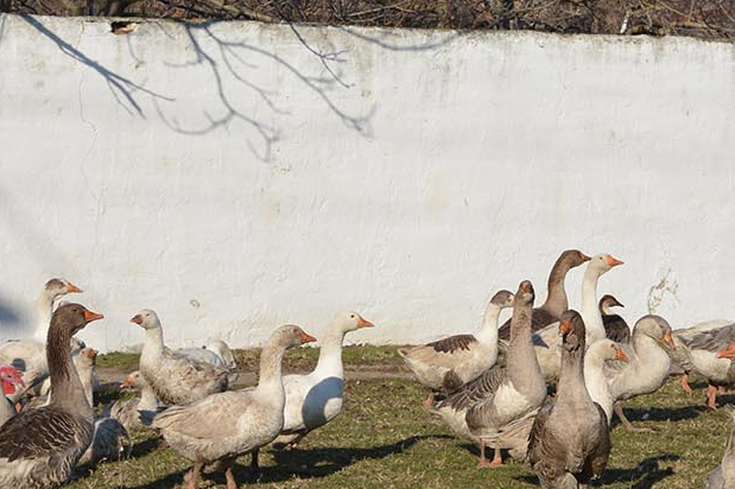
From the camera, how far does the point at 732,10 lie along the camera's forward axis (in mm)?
21112

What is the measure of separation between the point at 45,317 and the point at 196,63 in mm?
2988

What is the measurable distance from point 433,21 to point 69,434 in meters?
10.2

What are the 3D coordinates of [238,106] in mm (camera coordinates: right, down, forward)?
(-1204, -1296, 15267)

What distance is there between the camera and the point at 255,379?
1391cm

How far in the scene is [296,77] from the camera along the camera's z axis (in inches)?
607

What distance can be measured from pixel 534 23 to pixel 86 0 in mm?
5252

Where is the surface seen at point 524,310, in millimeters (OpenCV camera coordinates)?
(1086, 456, 11191)

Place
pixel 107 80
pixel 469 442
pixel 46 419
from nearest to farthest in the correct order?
pixel 46 419
pixel 469 442
pixel 107 80

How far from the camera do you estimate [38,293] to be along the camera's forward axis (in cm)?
1483

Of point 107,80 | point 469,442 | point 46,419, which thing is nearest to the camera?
point 46,419

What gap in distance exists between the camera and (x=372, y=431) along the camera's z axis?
12.2 metres

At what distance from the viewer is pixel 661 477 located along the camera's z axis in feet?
34.9

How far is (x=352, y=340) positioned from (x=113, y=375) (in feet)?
8.81

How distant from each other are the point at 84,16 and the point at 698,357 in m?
6.63

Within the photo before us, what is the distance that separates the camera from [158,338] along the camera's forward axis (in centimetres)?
1238

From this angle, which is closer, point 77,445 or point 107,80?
point 77,445

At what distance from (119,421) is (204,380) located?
1.11 meters

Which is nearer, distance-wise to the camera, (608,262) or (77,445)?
(77,445)

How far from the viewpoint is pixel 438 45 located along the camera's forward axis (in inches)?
622

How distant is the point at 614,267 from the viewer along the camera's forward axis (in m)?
15.3

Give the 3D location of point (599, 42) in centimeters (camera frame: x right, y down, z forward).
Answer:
(232, -203, 1610)

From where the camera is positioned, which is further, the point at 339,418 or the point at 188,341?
the point at 188,341
